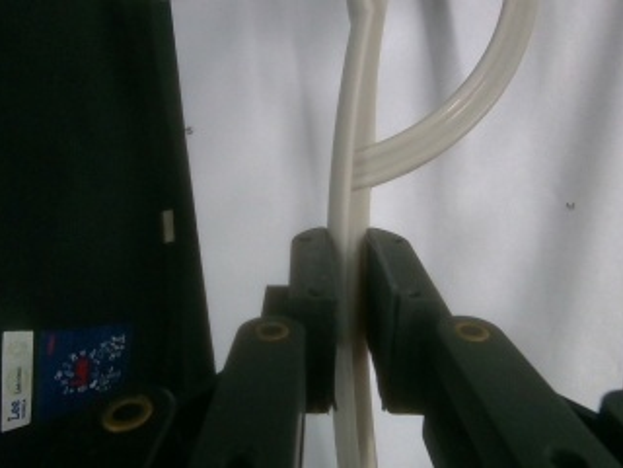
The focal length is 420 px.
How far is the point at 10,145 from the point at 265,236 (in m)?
0.138

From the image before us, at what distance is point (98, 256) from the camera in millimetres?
216

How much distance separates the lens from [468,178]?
153 millimetres

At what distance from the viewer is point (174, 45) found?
0.170 meters

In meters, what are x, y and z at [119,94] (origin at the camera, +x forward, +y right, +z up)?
(0.218, -0.100, 0.073)

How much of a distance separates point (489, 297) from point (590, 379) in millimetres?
42

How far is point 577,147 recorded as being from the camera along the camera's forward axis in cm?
14.9

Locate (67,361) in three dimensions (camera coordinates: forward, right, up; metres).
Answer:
(0.209, -0.123, -0.064)

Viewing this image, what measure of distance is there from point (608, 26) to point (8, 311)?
272mm

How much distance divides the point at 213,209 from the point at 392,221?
6.9cm

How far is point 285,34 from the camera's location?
0.541 feet

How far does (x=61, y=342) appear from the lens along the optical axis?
0.207 m

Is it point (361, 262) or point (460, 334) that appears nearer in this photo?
point (460, 334)

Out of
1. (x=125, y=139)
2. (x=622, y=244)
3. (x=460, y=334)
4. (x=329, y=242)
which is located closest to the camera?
(x=460, y=334)

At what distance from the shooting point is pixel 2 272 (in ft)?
0.626

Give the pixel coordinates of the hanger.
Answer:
(355,147)

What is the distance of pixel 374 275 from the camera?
3.43 inches

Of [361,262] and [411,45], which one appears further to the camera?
[411,45]
